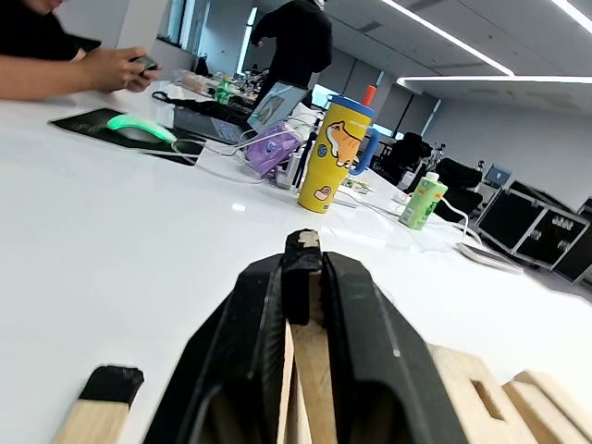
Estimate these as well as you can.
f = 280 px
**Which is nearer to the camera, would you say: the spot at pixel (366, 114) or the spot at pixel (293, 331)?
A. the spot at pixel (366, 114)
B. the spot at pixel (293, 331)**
B.

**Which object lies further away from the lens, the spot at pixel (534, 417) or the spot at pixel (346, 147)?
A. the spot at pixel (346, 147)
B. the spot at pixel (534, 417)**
A.

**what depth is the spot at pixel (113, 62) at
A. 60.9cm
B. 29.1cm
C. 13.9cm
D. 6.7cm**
A.

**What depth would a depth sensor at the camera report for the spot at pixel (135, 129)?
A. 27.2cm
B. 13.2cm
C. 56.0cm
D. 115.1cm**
C.

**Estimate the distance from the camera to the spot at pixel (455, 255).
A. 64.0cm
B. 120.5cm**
A.

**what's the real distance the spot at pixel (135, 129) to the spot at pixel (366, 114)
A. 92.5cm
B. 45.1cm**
B.

